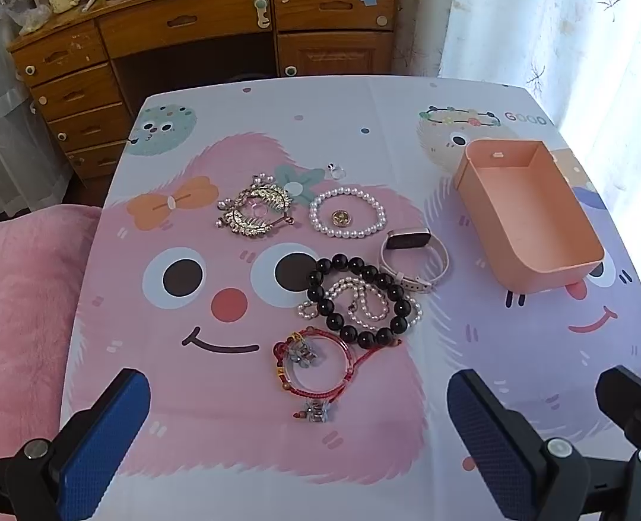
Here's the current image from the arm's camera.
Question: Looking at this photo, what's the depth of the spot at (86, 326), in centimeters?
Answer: 31.2 cm.

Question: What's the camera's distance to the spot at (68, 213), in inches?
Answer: Roughly 22.8 in.

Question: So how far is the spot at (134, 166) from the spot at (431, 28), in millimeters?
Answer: Roughly 703 mm.

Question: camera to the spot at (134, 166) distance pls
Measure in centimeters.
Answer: The depth is 42.8 cm.

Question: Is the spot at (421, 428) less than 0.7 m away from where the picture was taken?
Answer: Yes.

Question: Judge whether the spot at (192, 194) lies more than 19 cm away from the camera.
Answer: Yes.

